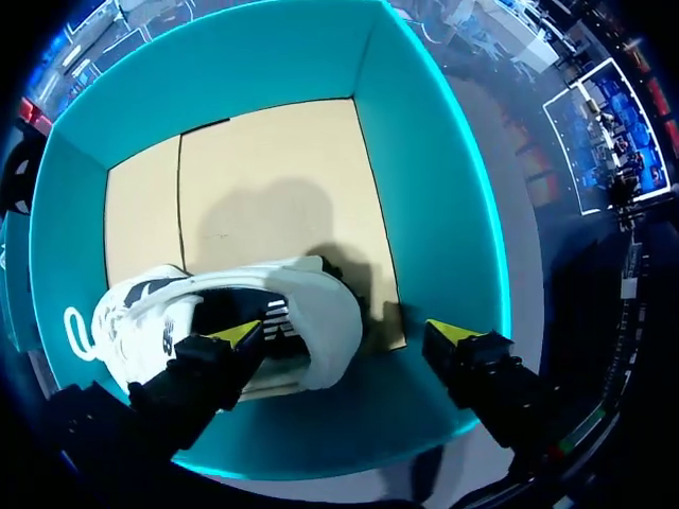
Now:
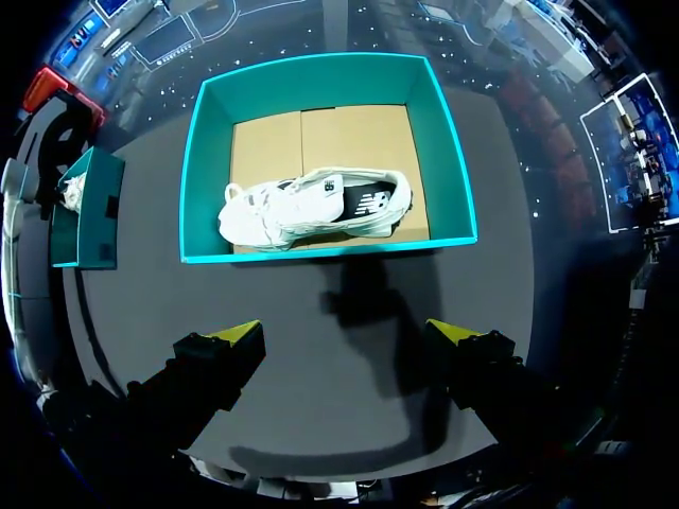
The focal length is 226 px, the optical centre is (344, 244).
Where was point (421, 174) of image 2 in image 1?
[386, 225]
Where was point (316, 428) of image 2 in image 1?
out of view
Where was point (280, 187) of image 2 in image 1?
[128, 302]
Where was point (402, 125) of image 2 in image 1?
[348, 134]
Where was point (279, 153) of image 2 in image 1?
[151, 213]
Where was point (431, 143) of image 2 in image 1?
[405, 170]
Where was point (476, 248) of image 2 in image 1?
hidden
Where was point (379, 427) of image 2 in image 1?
out of view
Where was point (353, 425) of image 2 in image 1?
out of view
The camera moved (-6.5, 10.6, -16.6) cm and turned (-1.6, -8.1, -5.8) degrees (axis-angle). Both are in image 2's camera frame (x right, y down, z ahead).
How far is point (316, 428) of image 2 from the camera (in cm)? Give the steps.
Match in image 1: out of view, so can't triangulate
Depth: about 34.8 cm
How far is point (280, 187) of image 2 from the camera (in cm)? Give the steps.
Match in image 1: (128, 302)
Lens distortion: too large to triangulate
Depth: about 29.7 cm
